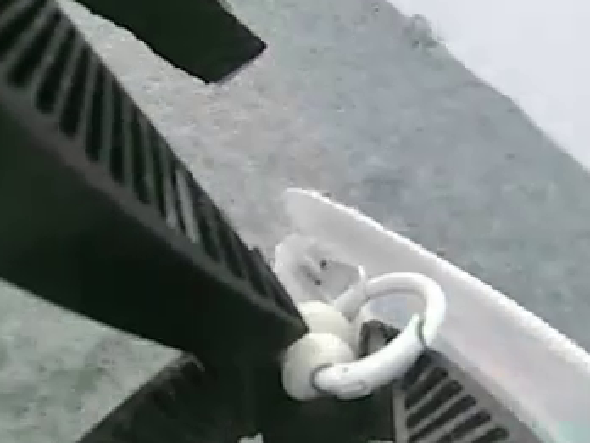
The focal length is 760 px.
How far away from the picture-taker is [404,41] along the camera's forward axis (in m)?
0.554

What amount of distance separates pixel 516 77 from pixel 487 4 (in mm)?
61

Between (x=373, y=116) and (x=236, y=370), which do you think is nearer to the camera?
(x=236, y=370)

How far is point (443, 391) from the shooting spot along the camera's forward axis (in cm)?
10.7

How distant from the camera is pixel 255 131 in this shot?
0.427 metres

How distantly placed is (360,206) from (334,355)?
28.8 cm

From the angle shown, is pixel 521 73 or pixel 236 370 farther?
pixel 521 73

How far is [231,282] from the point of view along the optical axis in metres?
0.104

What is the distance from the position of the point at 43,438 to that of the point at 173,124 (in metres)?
0.186

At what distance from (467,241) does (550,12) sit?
21.6cm

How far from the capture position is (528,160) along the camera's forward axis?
47.8 centimetres

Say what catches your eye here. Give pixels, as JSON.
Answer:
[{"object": "ring", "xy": [382, 319]}]

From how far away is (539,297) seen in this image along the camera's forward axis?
0.391 metres

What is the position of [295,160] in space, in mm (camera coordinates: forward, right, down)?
(419, 0, -33)

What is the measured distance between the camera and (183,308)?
0.103 m

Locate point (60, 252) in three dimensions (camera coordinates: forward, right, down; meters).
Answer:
(0.088, -0.026, 0.003)

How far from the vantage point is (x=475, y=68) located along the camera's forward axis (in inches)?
22.91
